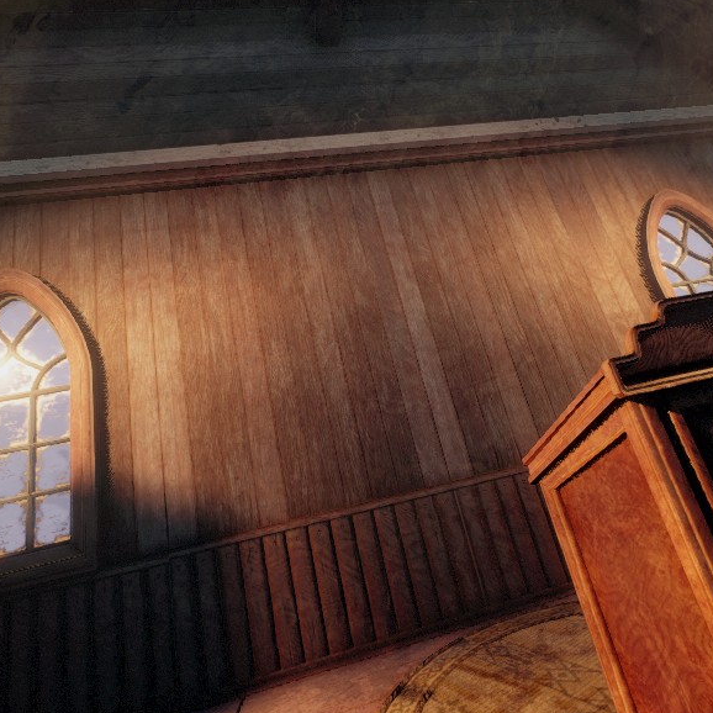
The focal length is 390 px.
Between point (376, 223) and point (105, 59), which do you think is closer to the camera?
point (376, 223)

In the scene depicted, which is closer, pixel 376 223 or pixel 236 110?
pixel 376 223

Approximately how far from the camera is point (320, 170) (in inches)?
142

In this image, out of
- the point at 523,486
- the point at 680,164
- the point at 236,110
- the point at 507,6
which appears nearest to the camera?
the point at 523,486

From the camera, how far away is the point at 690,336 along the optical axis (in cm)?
107

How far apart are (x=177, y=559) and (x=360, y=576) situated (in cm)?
121

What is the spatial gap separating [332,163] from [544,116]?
2.54 m

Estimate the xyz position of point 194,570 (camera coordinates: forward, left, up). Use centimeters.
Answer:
(256, 105, -138)

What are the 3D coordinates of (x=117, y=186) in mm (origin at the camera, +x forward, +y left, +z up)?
(3290, 2022, 1438)

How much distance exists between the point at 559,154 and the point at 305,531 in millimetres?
4352

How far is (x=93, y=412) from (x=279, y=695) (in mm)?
2122

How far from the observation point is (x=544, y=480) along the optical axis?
1450mm

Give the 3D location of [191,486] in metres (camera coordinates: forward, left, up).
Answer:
(2.75, 1.15, -0.90)

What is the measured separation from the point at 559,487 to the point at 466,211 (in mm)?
2989

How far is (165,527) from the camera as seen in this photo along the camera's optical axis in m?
2.65

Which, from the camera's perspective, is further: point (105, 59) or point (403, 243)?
point (105, 59)

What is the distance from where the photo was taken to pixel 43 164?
3267 mm

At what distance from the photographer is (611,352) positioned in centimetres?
347

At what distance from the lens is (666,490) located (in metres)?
0.97

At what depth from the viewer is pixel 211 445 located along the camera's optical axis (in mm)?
2843

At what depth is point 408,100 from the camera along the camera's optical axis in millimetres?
4158

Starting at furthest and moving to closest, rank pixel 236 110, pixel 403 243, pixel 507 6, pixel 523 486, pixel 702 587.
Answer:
pixel 507 6 → pixel 236 110 → pixel 403 243 → pixel 523 486 → pixel 702 587

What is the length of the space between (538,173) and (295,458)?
3647 millimetres
